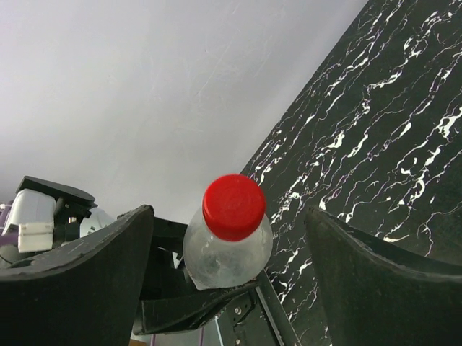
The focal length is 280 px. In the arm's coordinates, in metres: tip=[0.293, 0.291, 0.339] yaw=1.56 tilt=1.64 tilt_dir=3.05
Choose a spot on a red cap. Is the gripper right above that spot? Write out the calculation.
Red cap: pixel (233, 202)
Where the gripper would land: (230, 212)
Error right in the picture ≈ 0.008 m
Error up in the picture ≈ -0.001 m
Picture right, in the arm's axes = (cos(yaw), sin(yaw)) = (cos(1.56), sin(1.56)) = (0.011, 1.000)
Picture up, in the arm's axes = (-sin(yaw), cos(yaw)) = (-1.000, 0.011)
Move = error right × picture right + error up × picture up = 0.008 × (0.011, 1.000) + (-0.001) × (-1.000, 0.011) = (0.001, 0.008) m
Target = tip + move = (0.293, 0.291) + (0.001, 0.008) = (0.294, 0.299) m
Distance to move = √(0.001² + 0.008²) = 0.008 m
Lined up (within 0.02 m)? 0.008 < 0.02, so yes
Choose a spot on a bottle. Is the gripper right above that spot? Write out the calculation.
Bottle: pixel (212, 259)
Where the gripper would land: (230, 212)
Error right in the picture ≈ -0.045 m
Error up in the picture ≈ 0.000 m
Picture right, in the arm's axes = (cos(yaw), sin(yaw)) = (cos(1.56), sin(1.56)) = (0.011, 1.000)
Picture up, in the arm's axes = (-sin(yaw), cos(yaw)) = (-1.000, 0.011)
Move = error right × picture right + error up × picture up = -0.045 × (0.011, 1.000) + 0.000 × (-1.000, 0.011) = (0.000, -0.045) m
Target = tip + move = (0.293, 0.291) + (0.000, -0.045) = (0.293, 0.246) m
Distance to move = √(0.000² + (-0.045)²) = 0.045 m
Lined up (within 0.02 m)? 0.045 ≥ 0.02, so no
